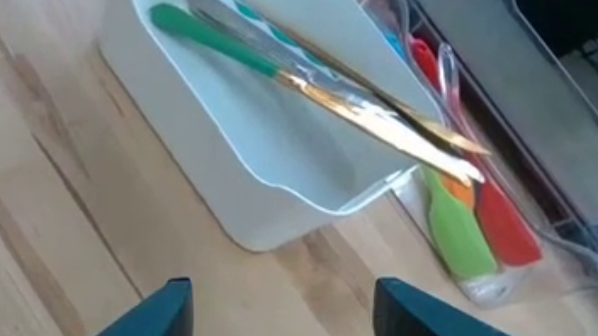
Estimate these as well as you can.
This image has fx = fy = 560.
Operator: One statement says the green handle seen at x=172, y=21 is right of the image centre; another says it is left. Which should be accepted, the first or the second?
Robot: the second
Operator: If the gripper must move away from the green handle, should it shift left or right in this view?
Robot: right
